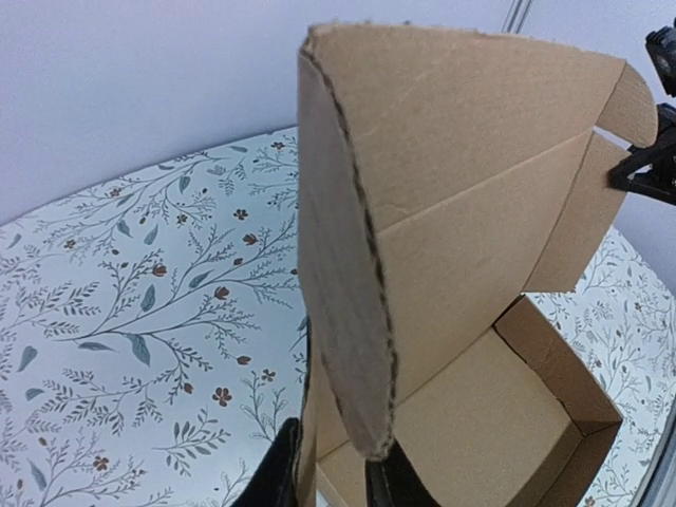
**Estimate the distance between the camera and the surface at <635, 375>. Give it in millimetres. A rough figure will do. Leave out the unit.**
358

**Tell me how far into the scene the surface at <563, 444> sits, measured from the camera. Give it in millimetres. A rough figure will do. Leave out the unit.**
292

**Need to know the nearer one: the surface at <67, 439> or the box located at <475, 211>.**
box located at <475, 211>

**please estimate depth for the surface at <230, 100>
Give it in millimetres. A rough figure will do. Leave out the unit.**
453

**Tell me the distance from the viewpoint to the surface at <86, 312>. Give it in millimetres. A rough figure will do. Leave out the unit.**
302

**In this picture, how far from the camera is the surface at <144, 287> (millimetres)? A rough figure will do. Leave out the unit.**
333

